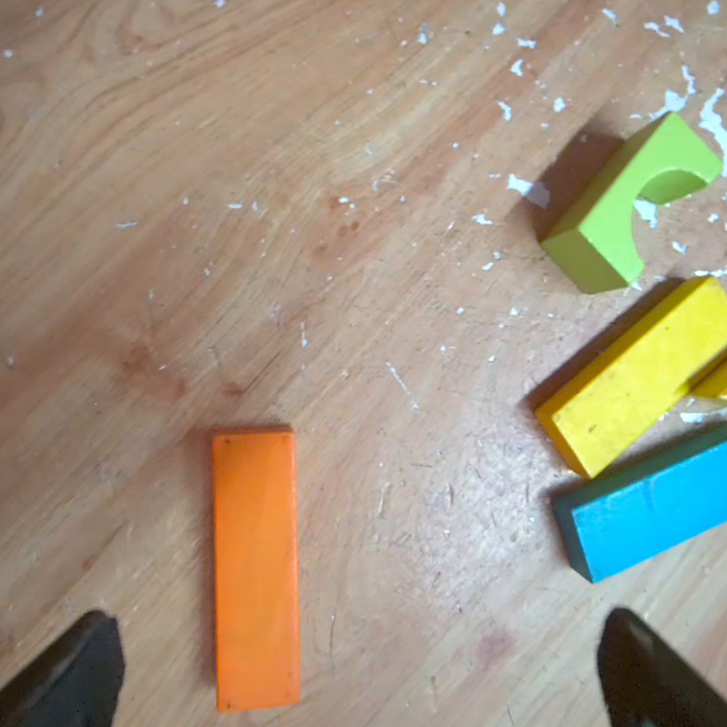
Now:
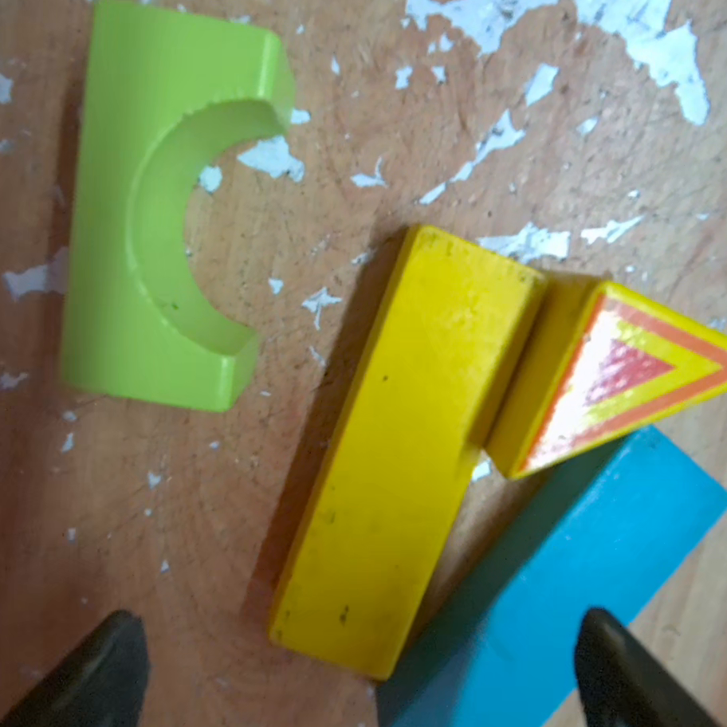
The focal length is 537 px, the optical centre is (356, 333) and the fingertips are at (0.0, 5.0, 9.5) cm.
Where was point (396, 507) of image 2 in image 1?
[641, 392]
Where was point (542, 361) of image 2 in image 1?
out of view
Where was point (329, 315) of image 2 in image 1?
[633, 293]
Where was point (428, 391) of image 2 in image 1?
[680, 347]
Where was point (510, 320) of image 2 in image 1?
out of view
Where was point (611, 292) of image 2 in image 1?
out of view
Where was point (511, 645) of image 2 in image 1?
[653, 501]
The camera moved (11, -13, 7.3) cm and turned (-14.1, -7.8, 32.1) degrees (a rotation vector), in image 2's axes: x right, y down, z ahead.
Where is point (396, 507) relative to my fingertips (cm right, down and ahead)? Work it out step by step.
Match in image 1: (641, 392)
Lens distortion: small
Without the rotation = (641, 392) rotated by (14.1, 7.8, -32.1) degrees = (701, 60)
Shift in y = 60 - 507 = -447 px
Pixels from centre = 60 - 333 = -273 px
Depth = (focal length * move down - pixels from centre * move ahead) / shift = (537 * (-13) - (-273) * 7.3) / (-447) = (-6981 - (-1992.9)) / (-447) = -4988.1 / (-447) = 11.2 cm
Right of the camera: about 0.8 cm
Down from the camera: about 3.4 cm
Offset = (right, down, depth) - fingertips = (0.8, 3.4, 11.2) - (0.0, 5.0, 9.5) = (0.8, -1.6, 1.7) cm
Between the fingers? no
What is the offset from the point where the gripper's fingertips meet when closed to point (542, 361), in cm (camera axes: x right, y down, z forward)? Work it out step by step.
Match in image 1: out of view, so can't triangulate
Depth by eye: about 10.4 cm
Right of the camera = (x - centre x) * depth / focal length = (542 - 356) * 10.4 / 537 = 3.6 cm
Down from the camera = (y - centre y) * depth / focal length = (361 - 333) * 10.4 / 537 = 0.5 cm
Offset = (right, down, depth) - fingertips = (3.6, 0.5, 10.4) - (0.0, 5.0, 9.5) = (3.6, -4.5, 0.9) cm
Between the fingers? no
